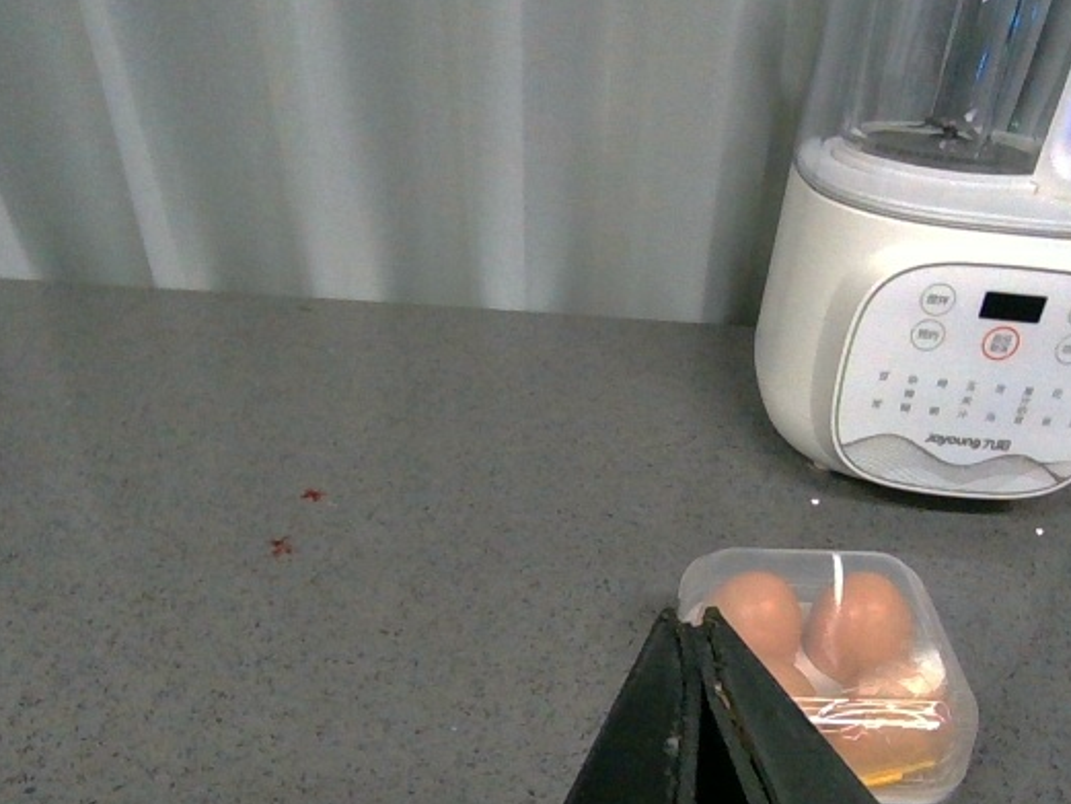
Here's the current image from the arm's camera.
Q: Suppose a robot drags the white blender at pixel 936,309 a little to the left. Relative to the image, is that away from the centre or toward the centre?
A: toward the centre
Q: Suppose you trimmed away the right half of the picture. Would most of the egg at pixel 858,634 remain?
A: no
